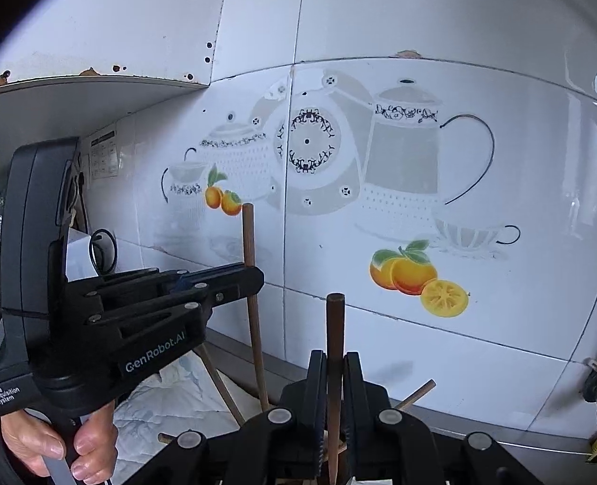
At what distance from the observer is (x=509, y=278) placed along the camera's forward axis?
0.674 feet

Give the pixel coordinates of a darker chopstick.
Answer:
(334, 328)

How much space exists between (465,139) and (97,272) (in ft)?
1.973

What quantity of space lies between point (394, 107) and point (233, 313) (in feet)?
1.081

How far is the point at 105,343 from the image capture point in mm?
88

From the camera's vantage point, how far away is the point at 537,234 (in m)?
0.185

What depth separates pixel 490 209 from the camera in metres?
0.205

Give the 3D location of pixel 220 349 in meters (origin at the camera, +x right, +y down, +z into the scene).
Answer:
(-0.116, 0.152, 0.393)

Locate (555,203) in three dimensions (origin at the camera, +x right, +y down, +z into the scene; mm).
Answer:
(210, -43, 171)

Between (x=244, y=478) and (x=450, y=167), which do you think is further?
(x=450, y=167)

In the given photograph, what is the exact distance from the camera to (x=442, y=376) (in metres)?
0.258

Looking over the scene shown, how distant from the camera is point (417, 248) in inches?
9.74

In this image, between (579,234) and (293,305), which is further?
(293,305)

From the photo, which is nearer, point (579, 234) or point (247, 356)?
point (579, 234)

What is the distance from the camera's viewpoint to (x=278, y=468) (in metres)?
0.060

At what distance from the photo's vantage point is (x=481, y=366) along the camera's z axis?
0.762 ft

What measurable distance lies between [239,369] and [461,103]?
0.415 metres

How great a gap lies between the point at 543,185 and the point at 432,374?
223 millimetres
